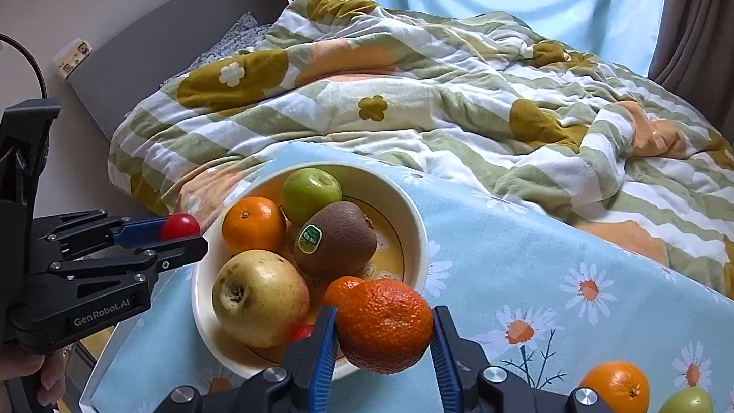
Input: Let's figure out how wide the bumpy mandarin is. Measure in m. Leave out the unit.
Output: 0.034
